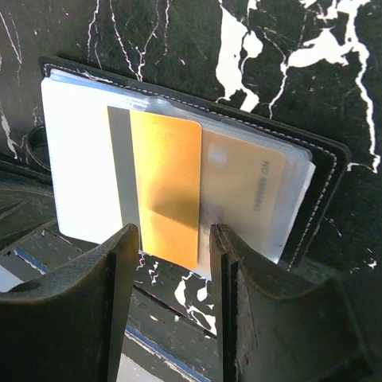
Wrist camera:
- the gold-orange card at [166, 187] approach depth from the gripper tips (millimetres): 16
